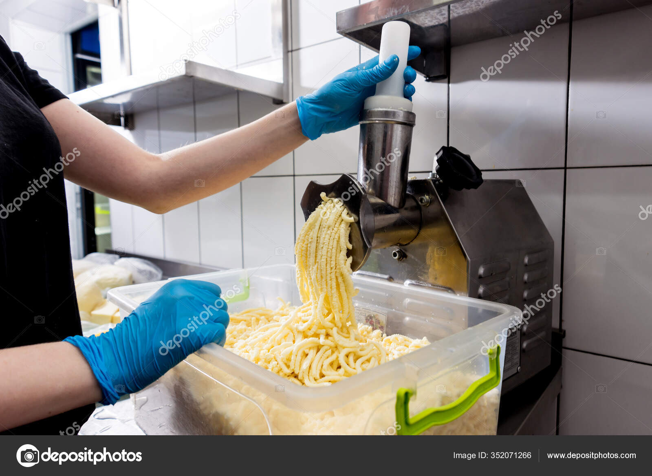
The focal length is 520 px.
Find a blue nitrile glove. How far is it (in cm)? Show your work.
Location: (155, 336)
Edges: (95, 374), (220, 292)
Apparent span = √((220 − 95)² + (374 − 292)²) = 149 px
Real span ≈ 18.0 cm
Distance from the camera = focal length × real span / apparent span = 520 × 18.0 / 149 = 62.8 cm
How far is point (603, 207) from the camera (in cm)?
85.7
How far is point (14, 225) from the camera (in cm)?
66.1
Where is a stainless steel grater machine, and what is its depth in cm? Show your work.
Location: (447, 230)
Edges: (361, 149), (549, 327)
Apparent span = √((549 − 361)² + (327 − 149)²) = 259 px
Real span ≈ 36.5 cm
Distance from the camera = focal length × real span / apparent span = 520 × 36.5 / 259 = 73.3 cm
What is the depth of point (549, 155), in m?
0.897
